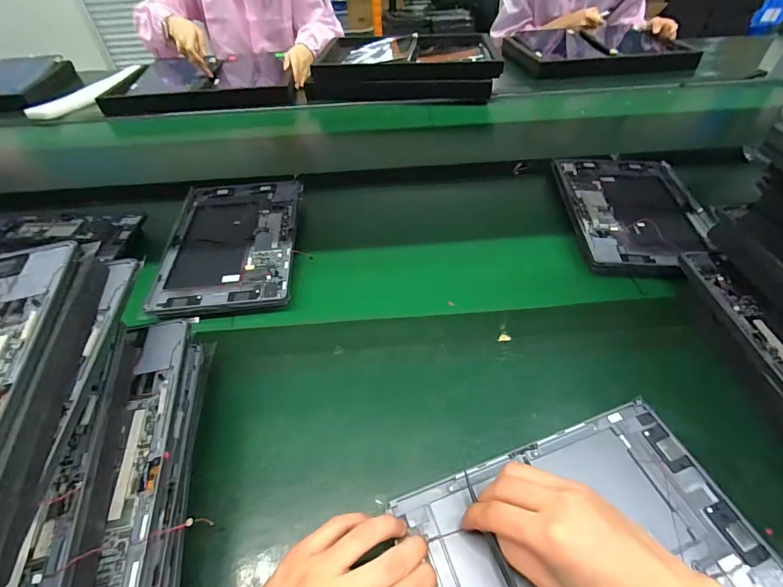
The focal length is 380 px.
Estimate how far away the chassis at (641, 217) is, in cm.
55.5
